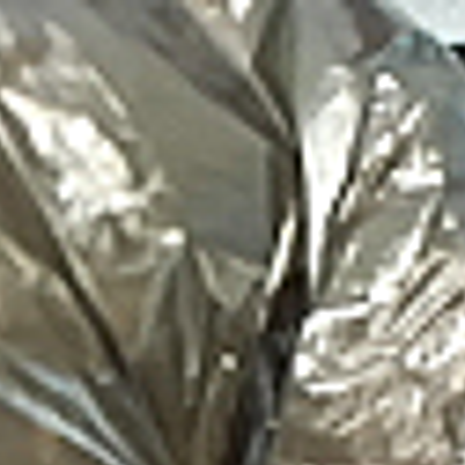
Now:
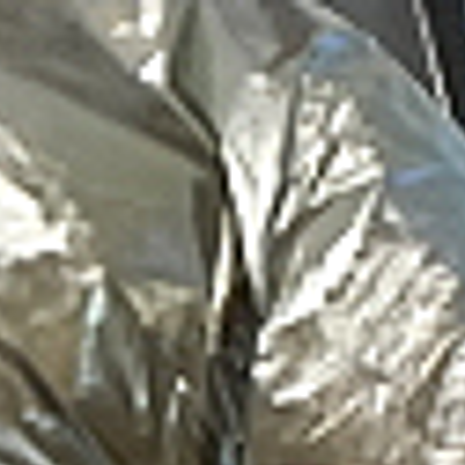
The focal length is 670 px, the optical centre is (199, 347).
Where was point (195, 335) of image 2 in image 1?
moved
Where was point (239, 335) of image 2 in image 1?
moved
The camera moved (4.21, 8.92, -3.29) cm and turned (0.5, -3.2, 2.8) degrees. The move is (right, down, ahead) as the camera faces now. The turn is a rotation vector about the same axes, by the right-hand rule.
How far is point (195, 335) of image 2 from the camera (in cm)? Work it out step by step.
Same point in image 1: it moved, so can't triangulate
Depth ≈ 11.2 cm
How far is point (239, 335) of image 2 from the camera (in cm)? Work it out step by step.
Same point in image 1: it moved, so can't triangulate
Depth ≈ 11.4 cm
